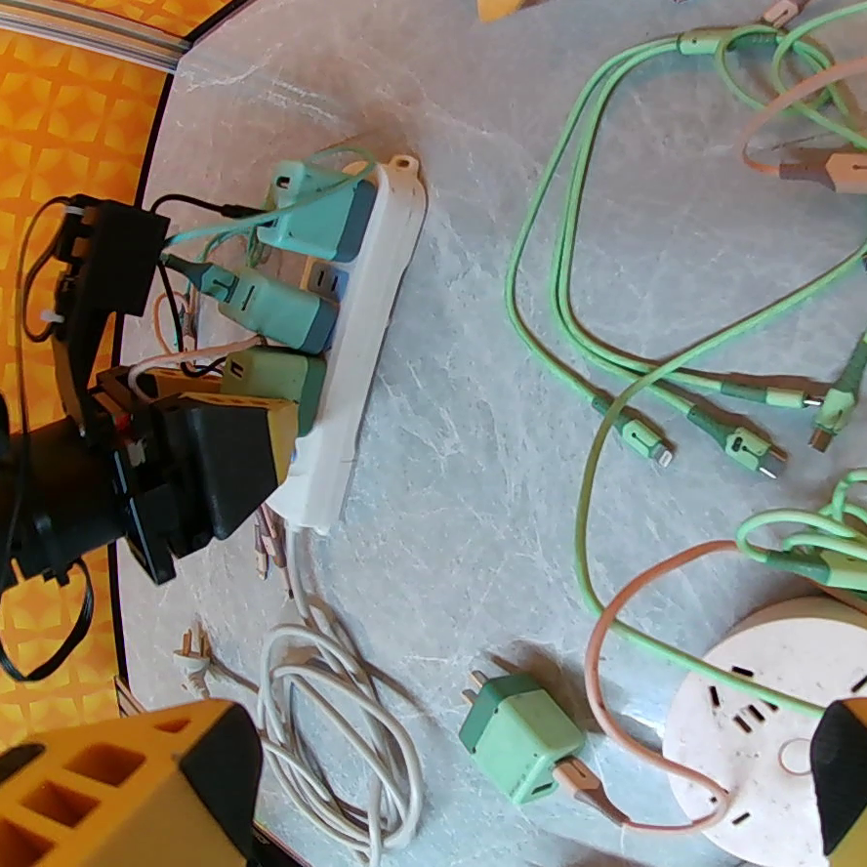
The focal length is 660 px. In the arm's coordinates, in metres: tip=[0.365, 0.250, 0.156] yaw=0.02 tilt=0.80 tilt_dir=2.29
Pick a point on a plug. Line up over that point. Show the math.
Plug: pixel (516, 729)
Spot straight below the gripper: (759, 573)
Gap right in the picture ≈ -0.088 m
Gap up in the picture ≈ -0.066 m
Picture right, in the arm's axes = (cos(yaw), sin(yaw)) = (cos(0.02), sin(0.02)) = (1.000, 0.020)
Picture up, in the arm's axes = (-sin(yaw), cos(yaw)) = (-0.020, 1.000)
Move = gap right × picture right + gap up × picture up = -0.088 × (1.000, 0.020) + (-0.066) × (-0.020, 1.000) = (-0.087, -0.068) m
New position = tip + move = (0.365, 0.250) + (-0.087, -0.068) = (0.278, 0.182) m
Length of the move = √((-0.087)² + (-0.068)²) = 0.110 m
Lined up to begin with (within 0.02 m)? 0.110 ≥ 0.02, so no
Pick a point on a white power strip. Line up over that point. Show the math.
White power strip: pixel (311, 493)
Spot straight below the gripper: (759, 573)
Gap right in the picture ≈ -0.225 m
Gap up in the picture ≈ 0.025 m
Picture right, in the arm's axes = (cos(yaw), sin(yaw)) = (cos(0.02), sin(0.02)) = (1.000, 0.020)
Picture up, in the arm's axes = (-sin(yaw), cos(yaw)) = (-0.020, 1.000)
Move = gap right × picture right + gap up × picture up = -0.225 × (1.000, 0.020) + 0.025 × (-0.020, 1.000) = (-0.226, 0.021) m
New position = tip + move = (0.365, 0.250) + (-0.226, 0.021) = (0.139, 0.271) m
Length of the move = √((-0.226)² + 0.021²) = 0.227 m
Lined up to begin with (within 0.02 m)? 0.227 ≥ 0.02, so no
